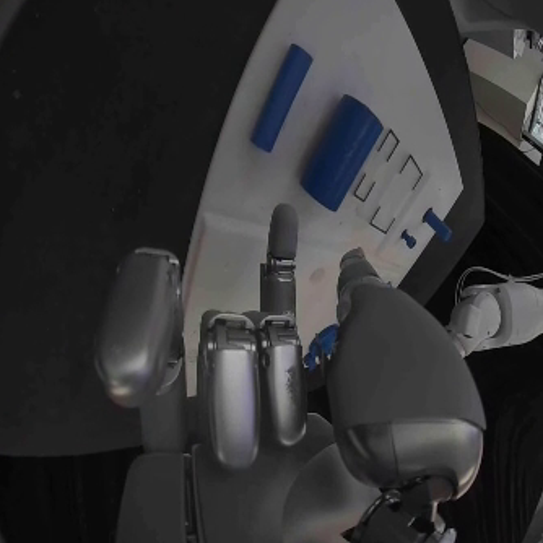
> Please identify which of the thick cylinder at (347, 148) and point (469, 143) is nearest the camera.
The thick cylinder at (347, 148).
